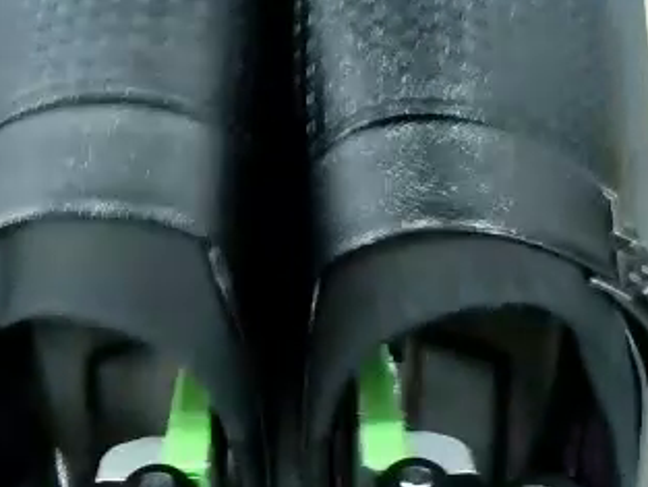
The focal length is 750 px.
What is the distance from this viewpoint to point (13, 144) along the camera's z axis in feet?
0.411

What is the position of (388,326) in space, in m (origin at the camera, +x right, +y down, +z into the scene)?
(0.010, 0.013, 0.117)

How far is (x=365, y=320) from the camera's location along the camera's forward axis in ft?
0.389

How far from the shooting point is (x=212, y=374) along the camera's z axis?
0.375 feet

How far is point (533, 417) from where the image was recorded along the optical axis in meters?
0.145

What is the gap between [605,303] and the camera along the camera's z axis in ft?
0.419

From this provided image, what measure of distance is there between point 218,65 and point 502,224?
60mm

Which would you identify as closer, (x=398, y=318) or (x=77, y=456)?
(x=398, y=318)

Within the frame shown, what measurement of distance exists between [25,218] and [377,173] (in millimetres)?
60

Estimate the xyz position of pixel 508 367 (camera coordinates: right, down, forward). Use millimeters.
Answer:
(36, 25, 143)

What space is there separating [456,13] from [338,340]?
0.219 feet

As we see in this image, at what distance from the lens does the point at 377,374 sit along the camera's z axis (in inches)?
5.00

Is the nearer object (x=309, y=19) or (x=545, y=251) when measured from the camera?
(x=545, y=251)

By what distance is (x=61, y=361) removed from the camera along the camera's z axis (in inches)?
5.44

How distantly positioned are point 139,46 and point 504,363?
0.092m

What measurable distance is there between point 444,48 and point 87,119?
2.62 inches

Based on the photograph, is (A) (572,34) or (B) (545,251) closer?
(B) (545,251)

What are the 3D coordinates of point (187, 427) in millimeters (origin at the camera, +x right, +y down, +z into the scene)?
(-22, 30, 117)

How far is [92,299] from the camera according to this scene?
111mm

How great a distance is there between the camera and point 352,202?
0.421 feet
